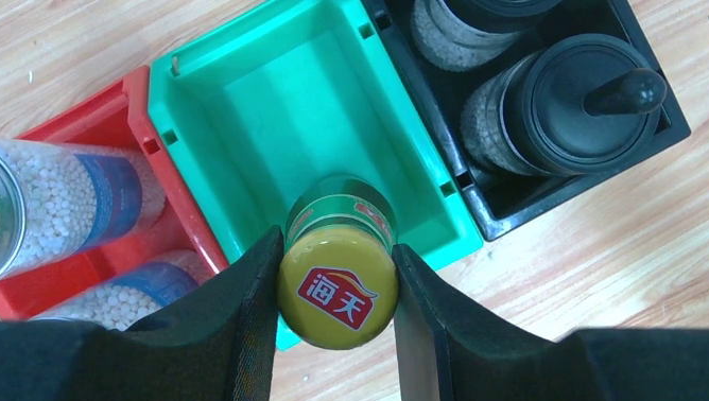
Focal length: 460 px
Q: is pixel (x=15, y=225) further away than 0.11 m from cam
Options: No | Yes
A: Yes
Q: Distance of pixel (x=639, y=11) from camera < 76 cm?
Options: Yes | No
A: Yes
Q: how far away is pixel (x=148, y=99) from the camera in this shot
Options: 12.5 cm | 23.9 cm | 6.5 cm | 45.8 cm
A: 23.9 cm
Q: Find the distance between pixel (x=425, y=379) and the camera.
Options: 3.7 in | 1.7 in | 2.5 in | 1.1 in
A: 3.7 in
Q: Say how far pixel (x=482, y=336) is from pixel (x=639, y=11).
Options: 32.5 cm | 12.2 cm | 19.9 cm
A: 32.5 cm
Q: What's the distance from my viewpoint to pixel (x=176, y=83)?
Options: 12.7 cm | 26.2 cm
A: 26.2 cm
